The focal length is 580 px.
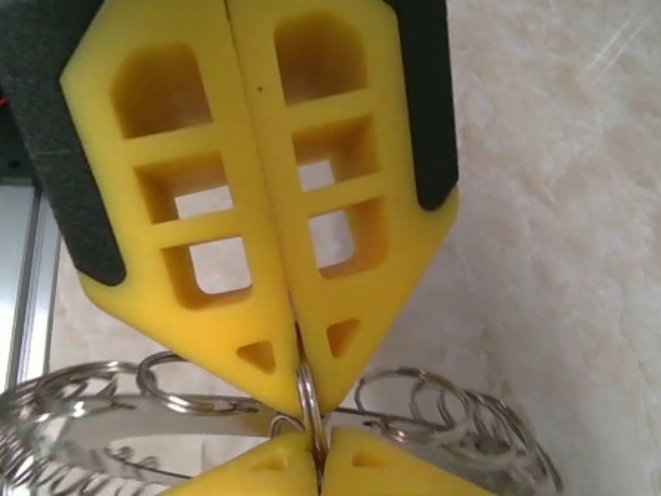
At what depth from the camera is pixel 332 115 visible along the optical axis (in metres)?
0.074

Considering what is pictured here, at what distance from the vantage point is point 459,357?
0.383 metres

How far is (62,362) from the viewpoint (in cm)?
32.0

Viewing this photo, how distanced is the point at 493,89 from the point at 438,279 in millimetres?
211

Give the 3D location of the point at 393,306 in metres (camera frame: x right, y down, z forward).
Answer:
(0.009, 0.009, 0.086)

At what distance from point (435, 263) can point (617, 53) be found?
353 mm

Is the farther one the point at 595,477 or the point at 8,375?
the point at 595,477

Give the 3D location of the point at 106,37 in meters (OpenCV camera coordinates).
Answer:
(-0.026, -0.024, 0.066)

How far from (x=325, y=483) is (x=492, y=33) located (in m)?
0.564

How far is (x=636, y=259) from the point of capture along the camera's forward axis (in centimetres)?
46.3

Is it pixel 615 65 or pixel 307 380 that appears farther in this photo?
pixel 615 65

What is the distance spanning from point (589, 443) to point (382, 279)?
13.97 inches

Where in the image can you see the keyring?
(52, 421)

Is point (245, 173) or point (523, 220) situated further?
point (523, 220)

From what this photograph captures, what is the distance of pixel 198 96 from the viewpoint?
77mm

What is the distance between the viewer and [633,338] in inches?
16.74

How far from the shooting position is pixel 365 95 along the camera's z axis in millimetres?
75

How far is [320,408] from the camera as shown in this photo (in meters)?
0.090
